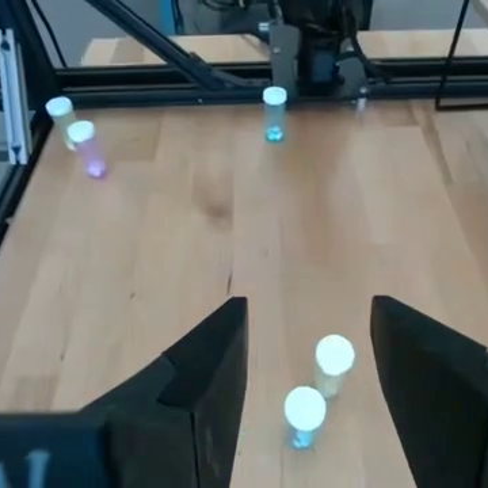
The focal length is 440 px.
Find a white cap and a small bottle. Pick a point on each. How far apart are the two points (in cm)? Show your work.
White cap: at (307, 401), depth ≈ 28.5 cm
Small bottle: at (80, 130), depth ≈ 46.9 cm
Gap across the image ≈ 32.2 cm
Depth gap = 46.9 − 28.5 = 18.4 cm
Straight-line distance = √(gap across the image² + depth gap²) = √(32.2² + 18.4²) = 37.1 cm
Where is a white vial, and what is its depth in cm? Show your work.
Position in the image: (334, 353)
Opposite edges: (316, 366), (351, 366)
Size in the image = 351 − 316 = 35 px
Real size ≈ 2.4 cm
Distance = focal length × real size / size in the image = 440 × 2.4 / 35 = 30.2 cm
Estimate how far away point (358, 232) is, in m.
0.452
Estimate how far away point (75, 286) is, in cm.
41.4
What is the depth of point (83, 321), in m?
0.390
